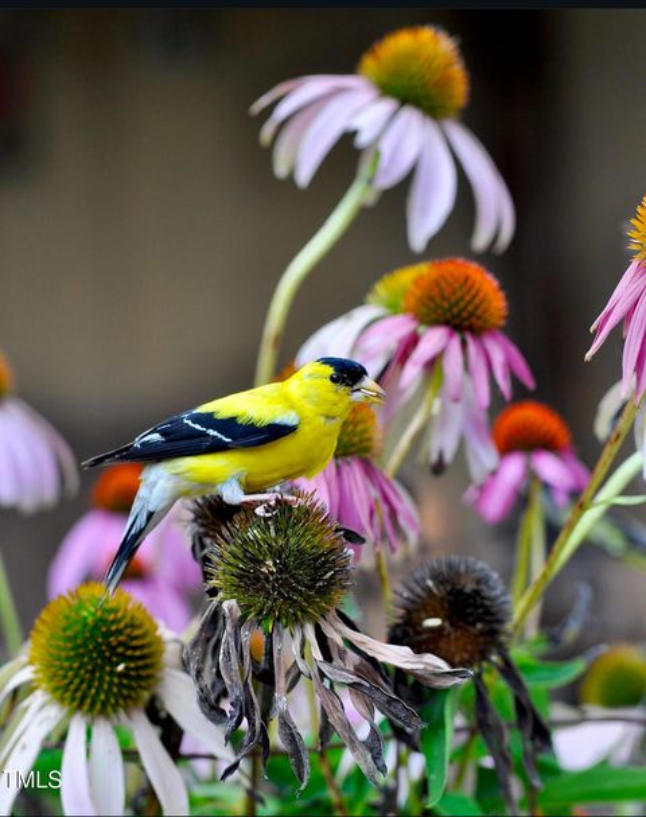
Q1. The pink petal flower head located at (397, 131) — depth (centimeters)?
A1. Approximately 77.9 centimeters.

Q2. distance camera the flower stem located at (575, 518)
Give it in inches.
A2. Around 24.2 inches.

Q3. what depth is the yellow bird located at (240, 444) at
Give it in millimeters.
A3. Roughly 580 millimeters from the viewpoint.

